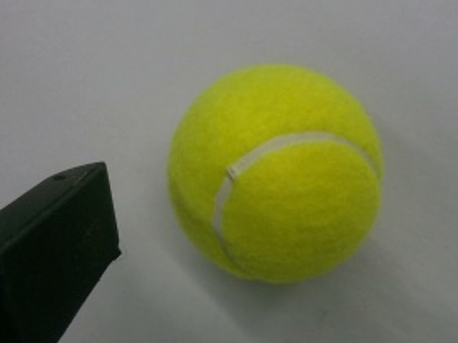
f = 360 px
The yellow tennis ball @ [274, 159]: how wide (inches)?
2.2

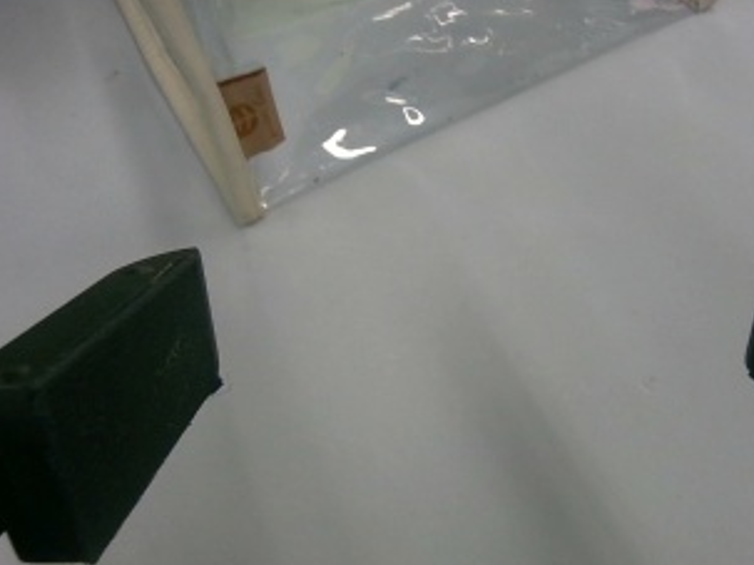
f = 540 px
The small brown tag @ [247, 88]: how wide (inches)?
0.6

